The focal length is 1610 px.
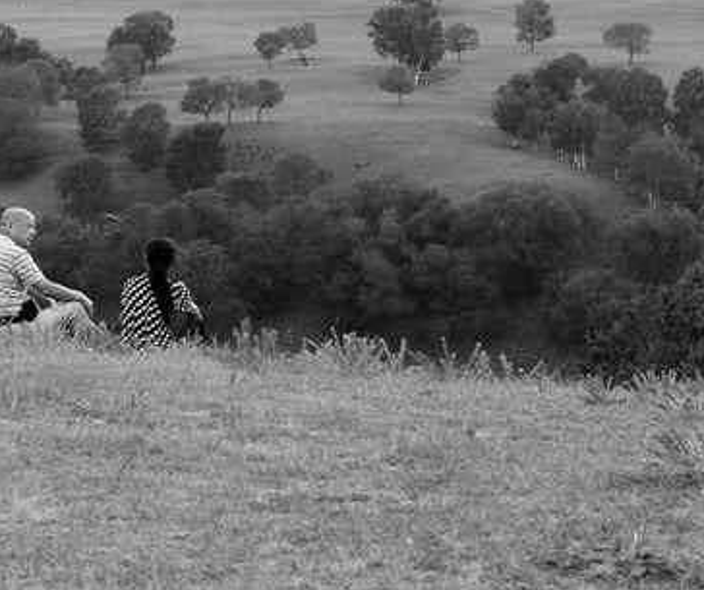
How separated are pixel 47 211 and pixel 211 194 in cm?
906

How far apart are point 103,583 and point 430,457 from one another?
2.23 m

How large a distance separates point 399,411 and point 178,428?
1234mm

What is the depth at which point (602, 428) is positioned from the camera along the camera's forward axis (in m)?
7.72

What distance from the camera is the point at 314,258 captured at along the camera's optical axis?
2744 inches

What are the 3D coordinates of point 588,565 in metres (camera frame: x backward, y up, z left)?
(-5.08, -0.84, -0.73)

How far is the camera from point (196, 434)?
23.1 feet

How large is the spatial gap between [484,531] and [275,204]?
230ft

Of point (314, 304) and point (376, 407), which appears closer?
point (376, 407)

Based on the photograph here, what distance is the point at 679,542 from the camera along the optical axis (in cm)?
531

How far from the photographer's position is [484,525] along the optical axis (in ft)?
18.0

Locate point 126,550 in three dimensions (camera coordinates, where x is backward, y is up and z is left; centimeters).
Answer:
(-510, -81, 71)

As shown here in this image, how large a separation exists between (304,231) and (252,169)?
9857 millimetres

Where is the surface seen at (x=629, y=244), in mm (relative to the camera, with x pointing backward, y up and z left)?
(-71853, 2235, -12229)

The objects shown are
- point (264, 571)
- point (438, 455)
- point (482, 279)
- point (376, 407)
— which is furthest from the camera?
point (482, 279)

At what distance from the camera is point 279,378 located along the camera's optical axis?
903 cm

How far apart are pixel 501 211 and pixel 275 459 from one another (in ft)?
211

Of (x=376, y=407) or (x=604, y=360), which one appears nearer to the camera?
(x=376, y=407)

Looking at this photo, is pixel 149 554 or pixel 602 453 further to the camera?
pixel 602 453

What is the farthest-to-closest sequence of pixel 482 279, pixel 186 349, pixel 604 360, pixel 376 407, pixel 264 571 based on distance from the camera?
1. pixel 482 279
2. pixel 604 360
3. pixel 186 349
4. pixel 376 407
5. pixel 264 571

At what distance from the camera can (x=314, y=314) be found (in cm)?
7122

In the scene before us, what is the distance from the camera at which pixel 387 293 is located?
69.1 meters

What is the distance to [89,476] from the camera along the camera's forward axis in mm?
6149
